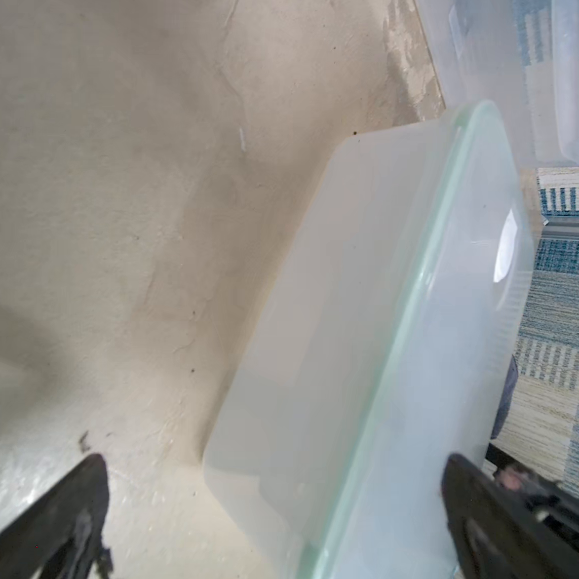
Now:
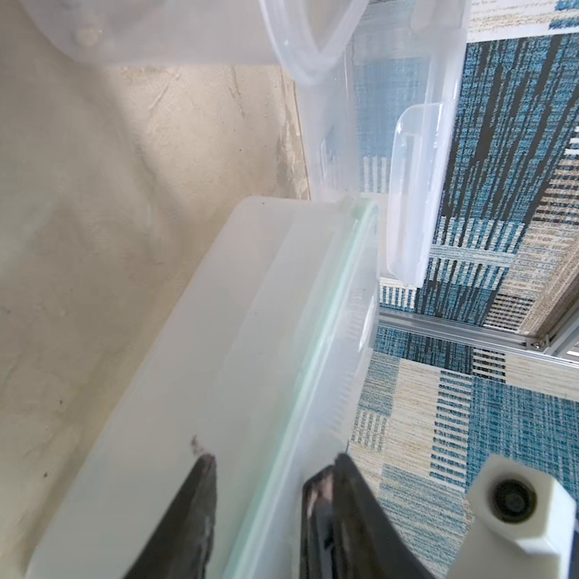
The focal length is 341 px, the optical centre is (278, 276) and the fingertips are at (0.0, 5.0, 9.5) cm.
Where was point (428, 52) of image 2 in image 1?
out of view
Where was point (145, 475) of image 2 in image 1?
[284, 389]
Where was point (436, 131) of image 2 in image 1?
out of view
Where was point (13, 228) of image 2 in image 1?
[127, 167]
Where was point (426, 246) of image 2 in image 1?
out of view
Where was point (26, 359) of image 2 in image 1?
[159, 276]
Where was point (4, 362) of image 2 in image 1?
[143, 278]
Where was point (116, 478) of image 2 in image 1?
[260, 385]
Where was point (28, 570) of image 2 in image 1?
[203, 455]
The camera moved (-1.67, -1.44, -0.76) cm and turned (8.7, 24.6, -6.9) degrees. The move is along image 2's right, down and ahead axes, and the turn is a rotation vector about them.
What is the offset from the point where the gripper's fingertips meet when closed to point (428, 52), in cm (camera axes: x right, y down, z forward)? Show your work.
Match in image 1: out of view, so can't triangulate
Depth ~ 20.2 cm
Right of the camera ~ 8.9 cm
Down from the camera ~ -12.4 cm
Offset = (right, down, depth) - fingertips = (8.9, -12.4, 20.2) - (0.0, 5.0, 9.5) = (8.9, -17.4, 10.7) cm
Would closing now pinch that exact spot? no
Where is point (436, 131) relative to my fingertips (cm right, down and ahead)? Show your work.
Match in image 1: out of view, so can't triangulate
Depth ~ 21.8 cm
Right of the camera ~ 10.1 cm
Down from the camera ~ -8.7 cm
Offset = (right, down, depth) - fingertips = (10.1, -8.7, 21.8) - (0.0, 5.0, 9.5) = (10.1, -13.7, 12.3) cm
Would closing now pinch that exact spot? no
